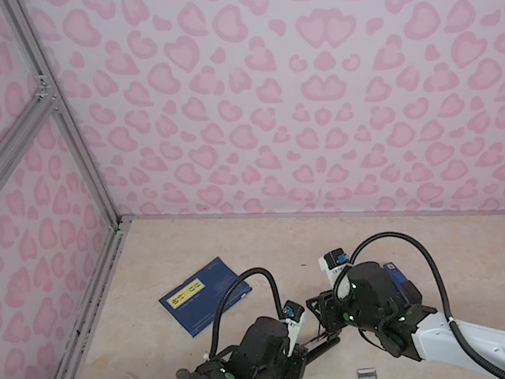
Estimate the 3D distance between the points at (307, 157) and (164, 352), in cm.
58.5
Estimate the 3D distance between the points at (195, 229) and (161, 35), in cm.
49.6
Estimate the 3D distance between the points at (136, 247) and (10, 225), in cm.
34.9
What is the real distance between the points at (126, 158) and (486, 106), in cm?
89.0
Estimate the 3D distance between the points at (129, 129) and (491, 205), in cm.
99.7
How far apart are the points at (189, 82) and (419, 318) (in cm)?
70.6
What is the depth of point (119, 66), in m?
0.93
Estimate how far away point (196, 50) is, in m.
0.91
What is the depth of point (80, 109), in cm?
99.9
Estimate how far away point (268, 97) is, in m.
1.00
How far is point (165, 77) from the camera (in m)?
0.95
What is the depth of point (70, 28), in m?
0.87
